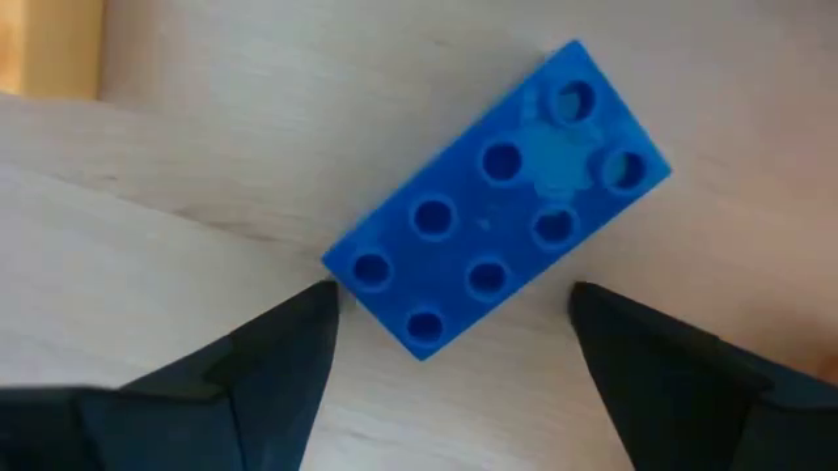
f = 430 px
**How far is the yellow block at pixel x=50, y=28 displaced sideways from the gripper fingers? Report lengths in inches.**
That's 3.3 inches to the left.

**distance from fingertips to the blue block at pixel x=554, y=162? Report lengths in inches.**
1.7 inches from the fingertips.

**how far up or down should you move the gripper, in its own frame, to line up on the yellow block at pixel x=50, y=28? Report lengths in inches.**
I'd say 2.5 inches up.

